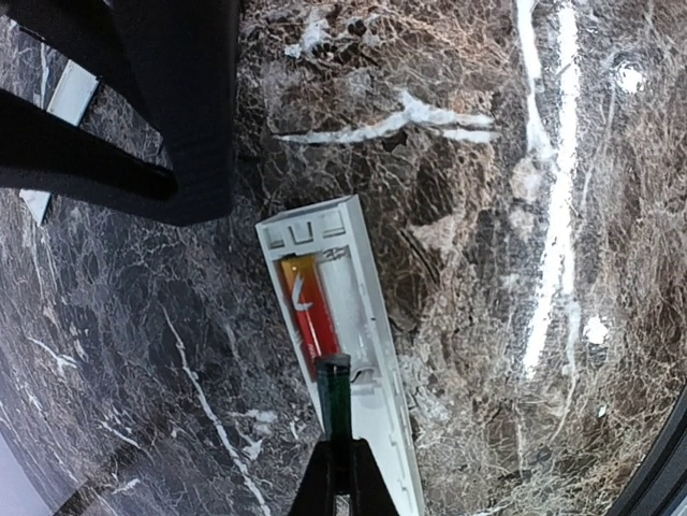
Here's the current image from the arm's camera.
Question: Camera distance of the spot at (646, 181) (cm)? Reply in plain English.
Answer: Somewhere near 9.1 cm.

Question: Is the spot at (360, 447) nearer to the camera than the spot at (557, 368), or the other way round? Reply in plain English.
Answer: The spot at (360, 447) is closer to the camera.

Question: Find out if the spot at (106, 501) is farther than 50 cm from the camera
True or false?
Answer: False.

Question: How far from the camera would you say the spot at (319, 44) is (cm)? Reply in plain English.
Answer: Its depth is about 10.8 cm.

Question: Estimate how far from the lens the spot at (268, 77) is. In cm, please. Reply in plain English.
Answer: 11.6 cm, roughly.

Question: For this image, determine the depth of the spot at (144, 376). In cm, please. Reply in plain English.
Answer: 18.1 cm or so.

Question: how far apart the spot at (106, 501) and the spot at (319, 44)
In cm, please. Reply in plain English.
Answer: It's about 44.2 cm.

